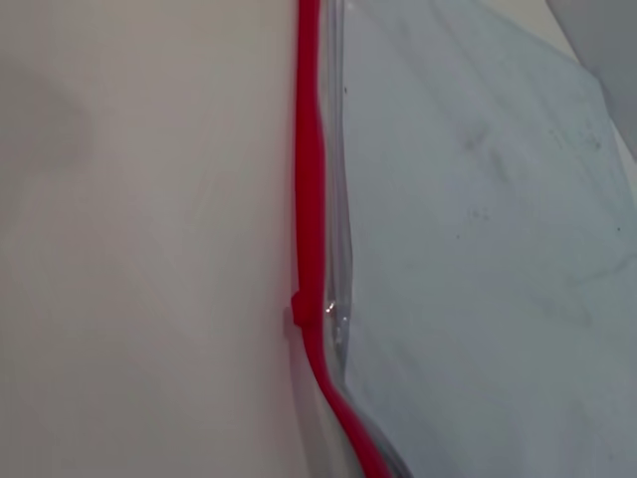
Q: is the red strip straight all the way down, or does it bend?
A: It bends near the bottom of the view.
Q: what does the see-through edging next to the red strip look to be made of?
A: clear plastic
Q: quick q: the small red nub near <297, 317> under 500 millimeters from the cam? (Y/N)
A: Y
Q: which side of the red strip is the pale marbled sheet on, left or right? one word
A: Right
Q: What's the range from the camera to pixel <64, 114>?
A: around 177 millimeters
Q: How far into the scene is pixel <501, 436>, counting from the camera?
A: around 231 millimeters
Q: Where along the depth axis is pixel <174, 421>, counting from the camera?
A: around 162 millimeters
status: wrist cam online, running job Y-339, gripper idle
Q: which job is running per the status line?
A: Y-339
